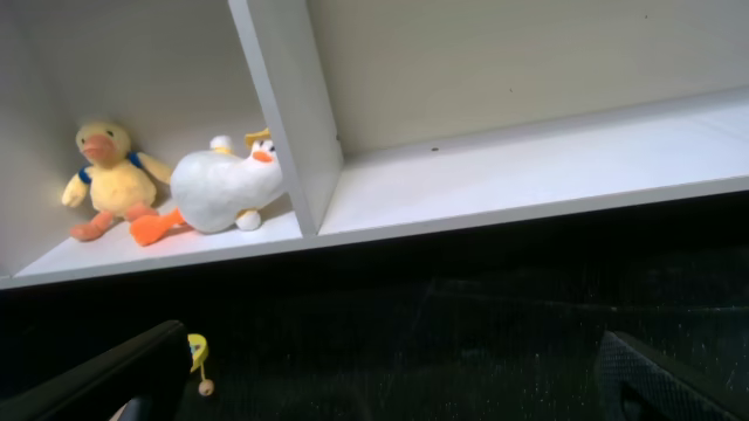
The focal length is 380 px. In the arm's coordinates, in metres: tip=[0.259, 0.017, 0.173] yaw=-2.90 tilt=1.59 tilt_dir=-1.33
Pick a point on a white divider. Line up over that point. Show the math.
White divider: at (276, 36)
Spot straight below the gripper: below the image
Error right in the image ≈ -0.064 m
Error up in the image ≈ 0.255 m
Image right, in the arm's axes = (cos(yaw), sin(yaw)) = (cos(-2.90), sin(-2.90)) = (-0.971, -0.239)
Image up, in the arm's axes = (-sin(yaw), cos(yaw)) = (0.239, -0.971)
Move = error right × image right + error up × image up = -0.064 × (-0.971, -0.239) + 0.255 × (0.239, -0.971) = (0.123, -0.232) m
New position = tip + move = (0.259, 0.017) + (0.123, -0.232) = (0.382, -0.215) m
Length of the move = √(0.123² + (-0.232)²) = 0.263 m
Already lined up (within 0.02 m)? 0.263 ≥ 0.02, so no
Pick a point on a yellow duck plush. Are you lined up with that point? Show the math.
Yellow duck plush: at (123, 188)
Spot straight below the gripper: below the image
Error right in the image ≈ -0.301 m
Error up in the image ≈ 0.319 m
Image right, in the arm's axes = (cos(yaw), sin(yaw)) = (cos(-2.90), sin(-2.90)) = (-0.971, -0.239)
Image up, in the arm's axes = (-sin(yaw), cos(yaw)) = (0.239, -0.971)
Move = error right × image right + error up × image up = -0.301 × (-0.971, -0.239) + 0.319 × (0.239, -0.971) = (0.369, -0.238) m
New position = tip + move = (0.259, 0.017) + (0.369, -0.238) = (0.628, -0.221) m
Length of the move = √(0.369² + (-0.238)²) = 0.439 m
Lined up (within 0.02 m)? 0.439 ≥ 0.02, so no
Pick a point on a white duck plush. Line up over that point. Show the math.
White duck plush: at (227, 186)
Spot straight below the gripper: below the image
Error right in the image ≈ -0.143 m
Error up in the image ≈ 0.240 m
Image right, in the arm's axes = (cos(yaw), sin(yaw)) = (cos(-2.90), sin(-2.90)) = (-0.971, -0.239)
Image up, in the arm's axes = (-sin(yaw), cos(yaw)) = (0.239, -0.971)
Move = error right × image right + error up × image up = -0.143 × (-0.971, -0.239) + 0.240 × (0.239, -0.971) = (0.196, -0.199) m
New position = tip + move = (0.259, 0.017) + (0.196, -0.199) = (0.455, -0.182) m
Length of the move = √(0.196² + (-0.199)²) = 0.279 m
Already lined up (within 0.02 m)? 0.279 ≥ 0.02, so no
